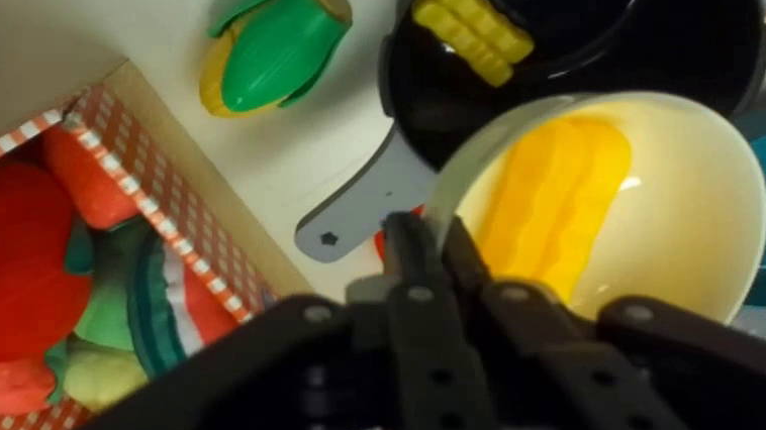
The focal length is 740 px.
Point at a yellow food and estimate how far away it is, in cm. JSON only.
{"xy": [554, 197], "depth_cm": 18.2}
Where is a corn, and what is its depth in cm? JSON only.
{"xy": [281, 45], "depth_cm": 29.0}
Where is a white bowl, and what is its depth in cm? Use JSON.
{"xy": [694, 227], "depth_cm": 18.1}
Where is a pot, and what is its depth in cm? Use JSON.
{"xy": [675, 30], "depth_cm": 27.9}
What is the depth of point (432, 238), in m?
0.153
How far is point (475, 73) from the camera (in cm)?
32.5
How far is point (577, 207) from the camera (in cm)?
18.2
